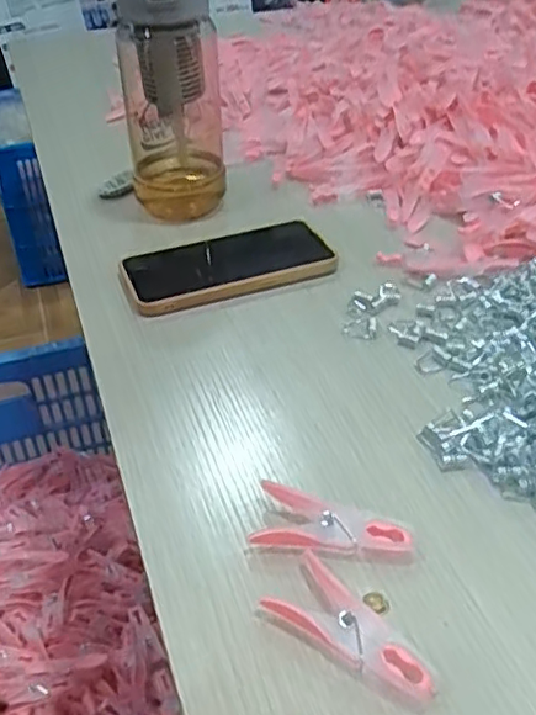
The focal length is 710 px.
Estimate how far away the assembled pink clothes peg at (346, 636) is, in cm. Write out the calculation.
Edge pixels: (301, 567), (435, 692)
True size across the view ≈ 7.9 cm
Apparent size = sqrt((435 - 301)^2 + (692 - 567)^2) = 183 px
Distance = focal length * true size / apparent size = 710 * 7.9 / 183 = 30.7 cm
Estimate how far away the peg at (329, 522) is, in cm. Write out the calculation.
Edge pixels: (248, 536), (412, 547)
True size across the view ≈ 8.1 cm
Apparent size = sqrt((412 - 248)^2 + (547 - 536)^2) = 164 px
Distance = focal length * true size / apparent size = 710 * 8.1 / 164 = 35.1 cm
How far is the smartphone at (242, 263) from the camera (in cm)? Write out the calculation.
Edge pixels: (125, 289), (328, 244)
True size across the view ≈ 16.0 cm
Apparent size = sqrt((328 - 125)^2 + (289 - 244)^2) = 208 px
Distance = focal length * true size / apparent size = 710 * 16.0 / 208 = 54.6 cm
